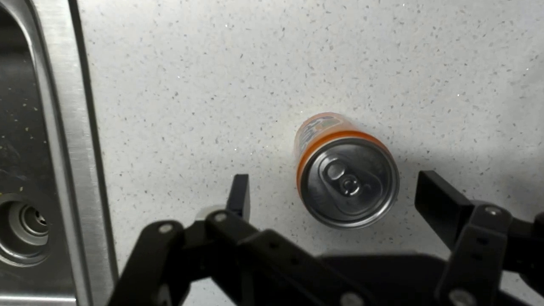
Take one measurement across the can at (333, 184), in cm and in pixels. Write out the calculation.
Actual span: about 5.4 cm
Edges: (312, 215), (368, 134)
Span in pixels = sqrt((368 - 312)^2 + (215 - 134)^2) = 98 px
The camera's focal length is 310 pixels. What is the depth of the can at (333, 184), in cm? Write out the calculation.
Distance = focal length * actual span / span in pixels = 310 * 5.4 / 98 = 17.1 cm
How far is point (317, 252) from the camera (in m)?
0.295
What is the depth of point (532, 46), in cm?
24.6
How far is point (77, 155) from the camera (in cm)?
28.4
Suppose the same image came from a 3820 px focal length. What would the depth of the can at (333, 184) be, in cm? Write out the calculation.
Distance = focal length * actual span / span in pixels = 3820 * 5.4 / 98 = 210.5 cm
